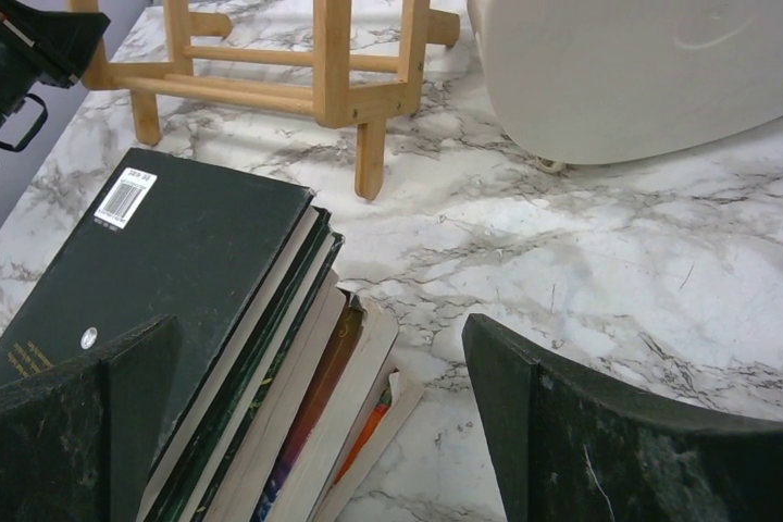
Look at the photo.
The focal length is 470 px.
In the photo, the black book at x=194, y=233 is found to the left of the gripper.
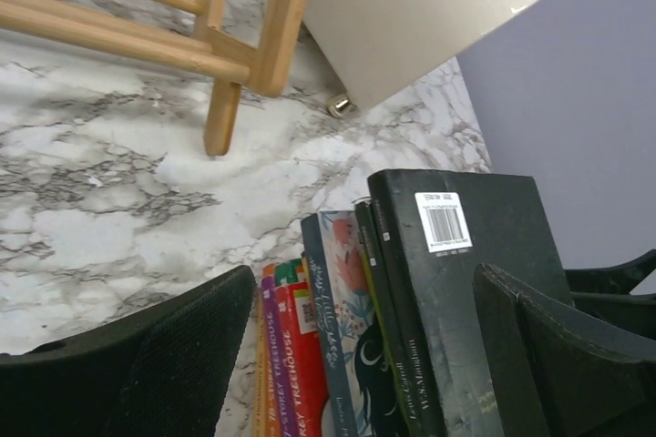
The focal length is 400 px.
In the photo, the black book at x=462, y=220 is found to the right of the gripper.
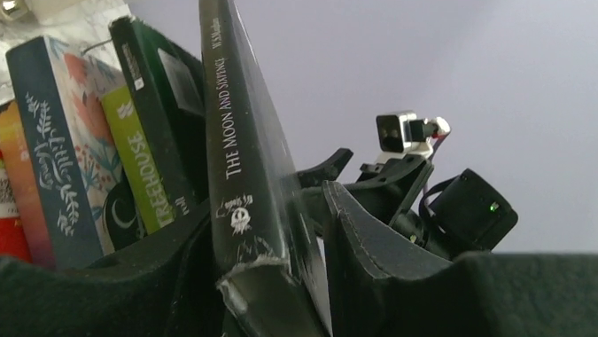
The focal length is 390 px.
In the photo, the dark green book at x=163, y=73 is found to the left of the gripper.
